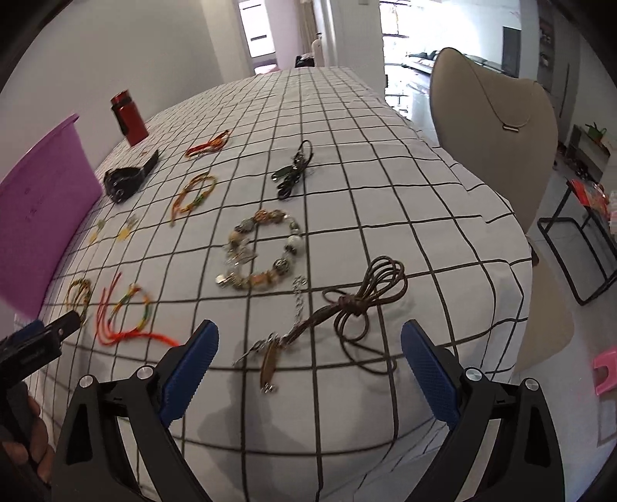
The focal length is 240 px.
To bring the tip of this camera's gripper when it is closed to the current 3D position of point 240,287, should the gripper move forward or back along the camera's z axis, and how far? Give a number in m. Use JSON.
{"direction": "forward", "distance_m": 0.022}

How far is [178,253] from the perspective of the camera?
180 mm

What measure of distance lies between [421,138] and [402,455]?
1.069ft

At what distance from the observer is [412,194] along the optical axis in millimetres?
183

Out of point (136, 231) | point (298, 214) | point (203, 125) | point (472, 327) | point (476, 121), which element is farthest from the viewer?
point (203, 125)

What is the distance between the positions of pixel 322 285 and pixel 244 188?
0.136 metres

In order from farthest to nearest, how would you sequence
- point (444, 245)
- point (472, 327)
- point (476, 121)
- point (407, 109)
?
point (407, 109) > point (476, 121) > point (444, 245) > point (472, 327)

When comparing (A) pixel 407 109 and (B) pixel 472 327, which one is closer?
(B) pixel 472 327

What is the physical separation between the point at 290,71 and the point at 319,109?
648mm

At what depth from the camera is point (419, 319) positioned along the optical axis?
11.9cm

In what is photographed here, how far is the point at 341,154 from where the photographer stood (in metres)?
0.234

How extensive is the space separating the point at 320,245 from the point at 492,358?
0.137 meters

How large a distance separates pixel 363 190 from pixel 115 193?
33.9 centimetres

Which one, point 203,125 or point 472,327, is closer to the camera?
point 472,327

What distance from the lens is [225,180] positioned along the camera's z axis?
23.6 cm

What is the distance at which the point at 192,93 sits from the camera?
1.117 m

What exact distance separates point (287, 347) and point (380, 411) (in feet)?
0.196

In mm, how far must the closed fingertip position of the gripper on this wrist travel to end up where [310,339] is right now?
7

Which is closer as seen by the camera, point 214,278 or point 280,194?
point 214,278

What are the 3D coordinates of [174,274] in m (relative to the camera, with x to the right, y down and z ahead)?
(-0.106, 0.009, 0.166)

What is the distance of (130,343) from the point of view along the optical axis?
0.133m

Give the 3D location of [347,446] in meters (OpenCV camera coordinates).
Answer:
(0.018, 0.087, 0.088)

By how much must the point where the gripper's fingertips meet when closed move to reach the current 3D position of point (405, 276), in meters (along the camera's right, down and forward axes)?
(0.057, -0.029, 0.007)

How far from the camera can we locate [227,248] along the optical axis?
0.172 m

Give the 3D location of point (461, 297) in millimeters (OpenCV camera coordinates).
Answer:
(92, 20, 121)

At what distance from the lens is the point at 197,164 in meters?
0.279

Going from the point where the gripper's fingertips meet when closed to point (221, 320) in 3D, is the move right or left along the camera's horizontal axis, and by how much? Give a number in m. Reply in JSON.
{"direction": "left", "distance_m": 0.056}
